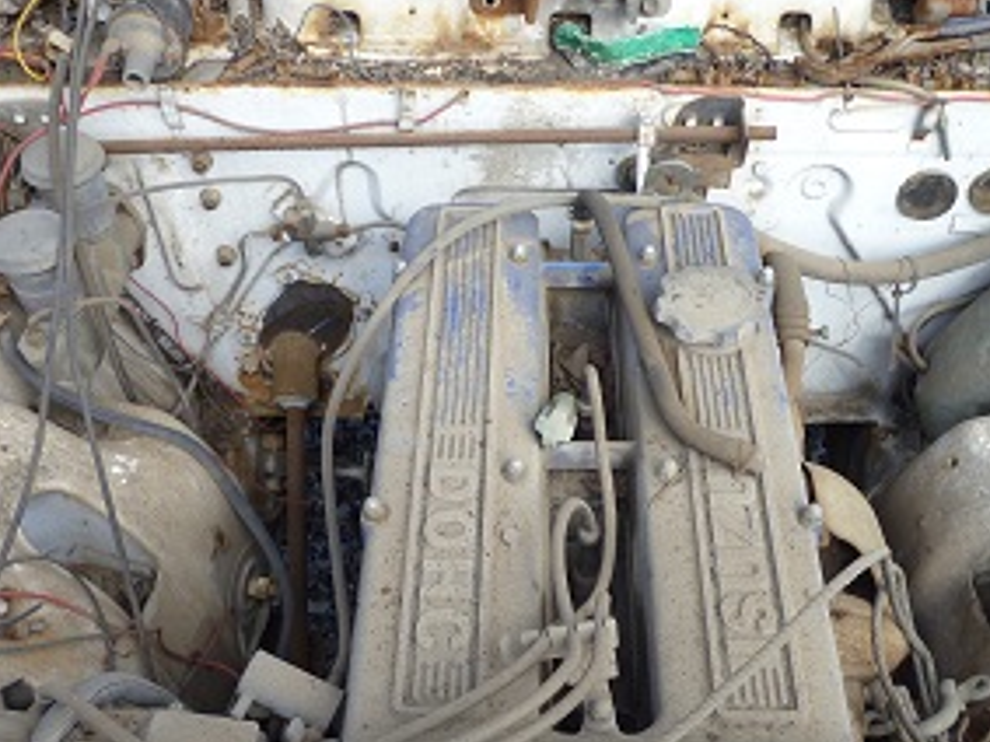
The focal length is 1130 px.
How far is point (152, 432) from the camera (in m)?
0.81
